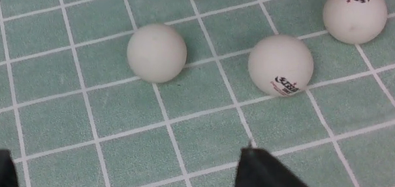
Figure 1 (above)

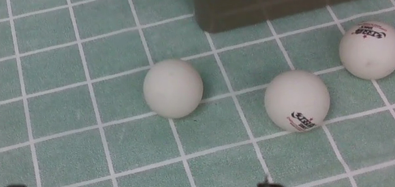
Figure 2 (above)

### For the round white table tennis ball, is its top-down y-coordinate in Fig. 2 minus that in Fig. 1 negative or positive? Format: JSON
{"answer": "positive"}

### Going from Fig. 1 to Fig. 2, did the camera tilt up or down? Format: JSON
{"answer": "up"}

